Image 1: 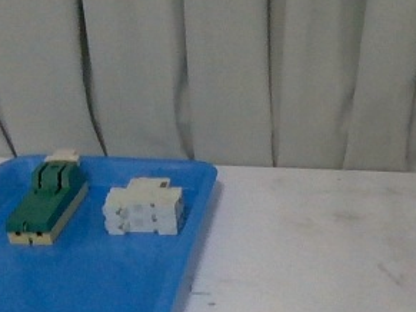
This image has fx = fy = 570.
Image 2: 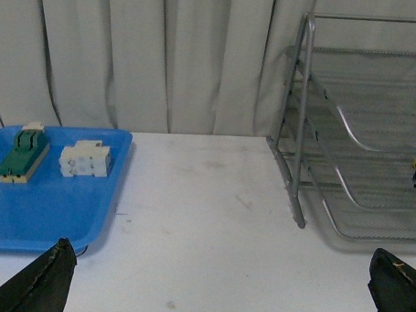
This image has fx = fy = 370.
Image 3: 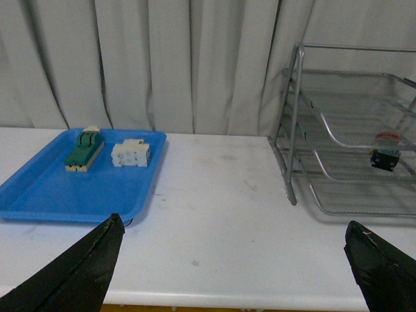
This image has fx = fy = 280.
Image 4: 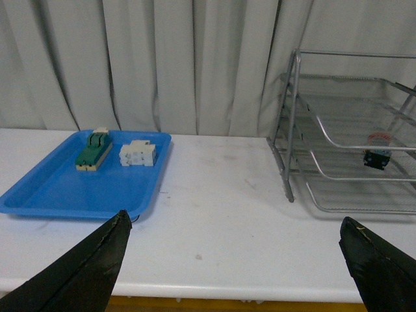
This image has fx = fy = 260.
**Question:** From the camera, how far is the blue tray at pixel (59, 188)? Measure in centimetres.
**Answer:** 52.9 cm

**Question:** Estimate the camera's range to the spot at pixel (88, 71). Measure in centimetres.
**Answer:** 64.9 cm

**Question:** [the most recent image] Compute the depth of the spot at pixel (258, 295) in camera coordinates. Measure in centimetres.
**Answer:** 35.1 cm

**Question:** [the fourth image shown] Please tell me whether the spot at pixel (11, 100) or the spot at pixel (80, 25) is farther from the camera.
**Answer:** The spot at pixel (11, 100)

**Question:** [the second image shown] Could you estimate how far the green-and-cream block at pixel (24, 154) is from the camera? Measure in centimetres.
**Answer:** 58.5 cm

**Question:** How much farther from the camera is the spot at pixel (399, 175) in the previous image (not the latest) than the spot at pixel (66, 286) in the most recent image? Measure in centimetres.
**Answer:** 51.6 cm

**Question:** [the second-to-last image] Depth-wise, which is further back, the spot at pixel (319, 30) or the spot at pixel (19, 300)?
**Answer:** The spot at pixel (319, 30)

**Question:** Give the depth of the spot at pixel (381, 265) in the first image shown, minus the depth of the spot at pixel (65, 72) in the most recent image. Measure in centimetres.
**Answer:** -10.2 cm

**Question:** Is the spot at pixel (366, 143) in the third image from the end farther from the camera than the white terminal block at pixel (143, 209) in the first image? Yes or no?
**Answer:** No

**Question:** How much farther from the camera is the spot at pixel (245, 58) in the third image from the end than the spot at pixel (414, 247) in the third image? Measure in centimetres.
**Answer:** 22.3 cm

